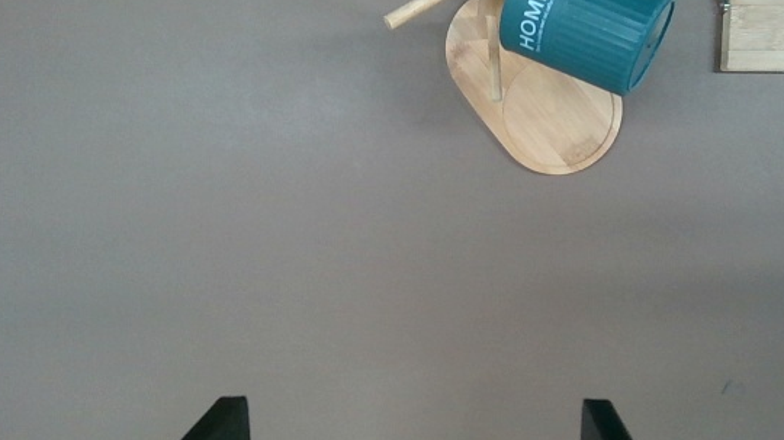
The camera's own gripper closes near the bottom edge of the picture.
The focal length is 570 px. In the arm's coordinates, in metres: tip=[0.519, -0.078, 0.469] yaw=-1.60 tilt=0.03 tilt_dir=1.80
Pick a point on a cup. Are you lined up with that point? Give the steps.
Cup: pixel (591, 19)
Spot straight below the gripper: (454, 234)
Gap right in the picture ≈ 0.097 m
Gap up in the picture ≈ 0.169 m
Picture right, in the arm's axes = (cos(yaw), sin(yaw)) = (cos(-1.60), sin(-1.60)) = (-0.029, -1.000)
Picture up, in the arm's axes = (-sin(yaw), cos(yaw)) = (1.000, -0.029)
Move = gap right · picture right + gap up · picture up = 0.097 · (-0.029, -1.000) + 0.169 · (1.000, -0.029) = (0.166, -0.102) m
New position = tip + move = (0.519, -0.078) + (0.166, -0.102) = (0.685, -0.180) m
Length of the move = √(0.166² + (-0.102)²) = 0.195 m
Lined up (within 0.02 m)? 0.195 ≥ 0.02, so no
